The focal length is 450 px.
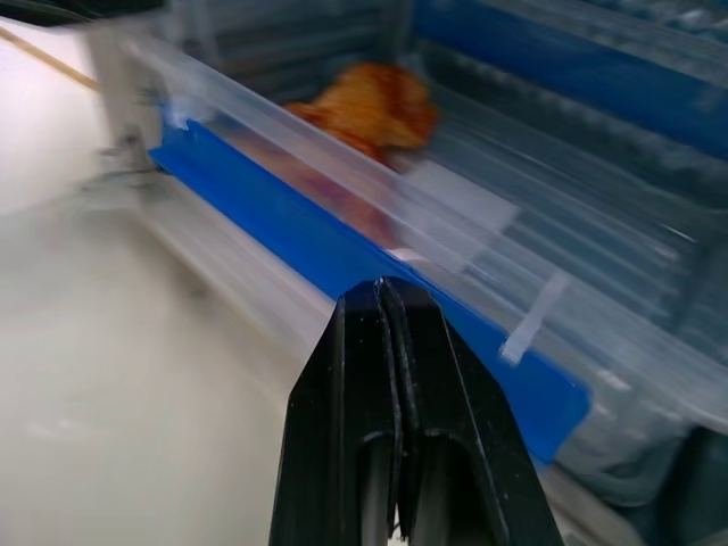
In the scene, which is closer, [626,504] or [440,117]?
[626,504]

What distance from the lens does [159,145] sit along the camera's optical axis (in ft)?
0.668

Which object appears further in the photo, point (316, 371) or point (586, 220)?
point (586, 220)

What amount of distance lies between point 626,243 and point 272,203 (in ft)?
0.662

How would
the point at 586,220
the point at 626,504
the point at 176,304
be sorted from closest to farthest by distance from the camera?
the point at 626,504, the point at 176,304, the point at 586,220

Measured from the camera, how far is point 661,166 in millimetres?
273

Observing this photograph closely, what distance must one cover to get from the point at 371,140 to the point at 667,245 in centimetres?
17.6

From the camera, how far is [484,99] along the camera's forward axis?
31.5 cm

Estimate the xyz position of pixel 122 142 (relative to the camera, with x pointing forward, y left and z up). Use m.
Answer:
(0.217, 0.115, 0.062)

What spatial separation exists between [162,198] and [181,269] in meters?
0.036

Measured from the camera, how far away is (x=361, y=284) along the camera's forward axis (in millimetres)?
91

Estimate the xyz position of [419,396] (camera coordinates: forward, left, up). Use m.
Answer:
(0.062, -0.008, -0.018)

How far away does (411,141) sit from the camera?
0.274 meters

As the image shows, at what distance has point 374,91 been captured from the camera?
0.268m

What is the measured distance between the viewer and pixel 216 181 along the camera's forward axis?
0.590 ft

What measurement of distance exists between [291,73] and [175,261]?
0.130m

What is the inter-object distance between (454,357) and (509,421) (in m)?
0.012

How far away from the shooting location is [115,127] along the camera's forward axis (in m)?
0.215

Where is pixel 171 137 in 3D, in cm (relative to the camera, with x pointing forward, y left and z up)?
(19.8, 8.3, 5.9)

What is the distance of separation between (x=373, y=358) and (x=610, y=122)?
286mm

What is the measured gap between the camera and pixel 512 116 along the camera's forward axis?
1.014 ft

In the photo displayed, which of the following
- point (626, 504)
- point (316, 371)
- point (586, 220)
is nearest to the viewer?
point (316, 371)

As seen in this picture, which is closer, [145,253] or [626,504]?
[626,504]
